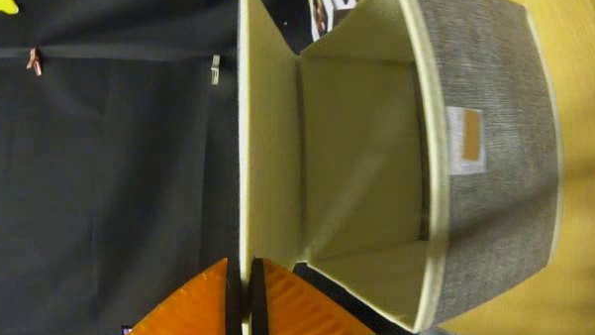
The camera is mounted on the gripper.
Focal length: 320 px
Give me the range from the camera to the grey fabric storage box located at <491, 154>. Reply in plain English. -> 17.4 cm, roughly.
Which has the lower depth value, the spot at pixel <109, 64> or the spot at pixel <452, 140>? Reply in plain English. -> Closer: the spot at pixel <452, 140>
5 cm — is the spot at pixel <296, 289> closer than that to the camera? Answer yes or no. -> No.
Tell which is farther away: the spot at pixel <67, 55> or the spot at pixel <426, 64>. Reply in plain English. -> That's the spot at pixel <67, 55>.
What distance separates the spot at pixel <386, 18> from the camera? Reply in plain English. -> Approximately 22.9 cm.
